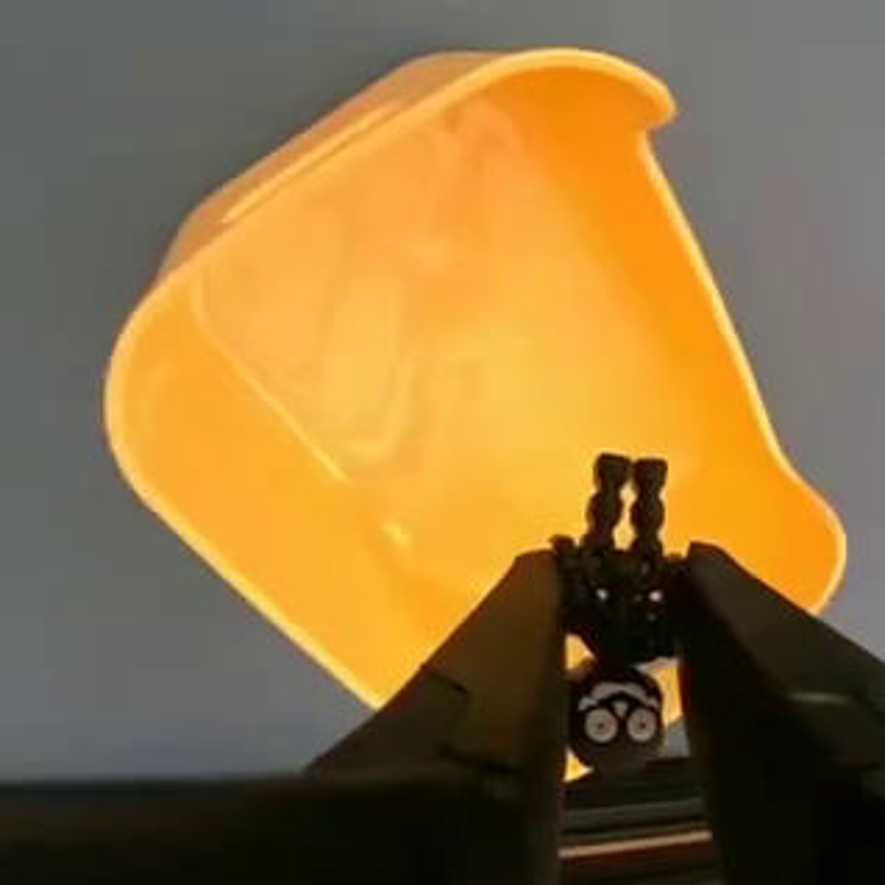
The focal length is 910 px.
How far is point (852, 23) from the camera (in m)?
0.205
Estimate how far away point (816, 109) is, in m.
0.214
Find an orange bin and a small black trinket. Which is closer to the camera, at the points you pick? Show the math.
Orange bin: at (452, 374), depth: about 21.4 cm
Small black trinket: at (616, 557), depth: about 10.4 cm
Depths: 10.4 < 21.4
Closer to the camera: small black trinket
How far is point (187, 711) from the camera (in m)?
0.247
